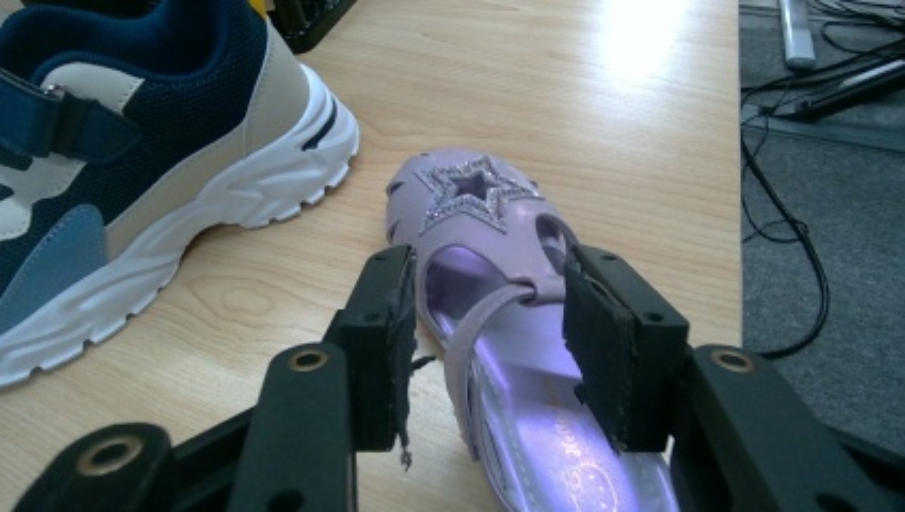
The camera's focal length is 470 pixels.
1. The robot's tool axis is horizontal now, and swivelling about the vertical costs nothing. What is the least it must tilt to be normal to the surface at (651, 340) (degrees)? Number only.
41
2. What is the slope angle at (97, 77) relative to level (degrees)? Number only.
54
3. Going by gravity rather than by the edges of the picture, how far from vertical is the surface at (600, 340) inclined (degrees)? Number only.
8
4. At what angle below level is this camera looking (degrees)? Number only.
54
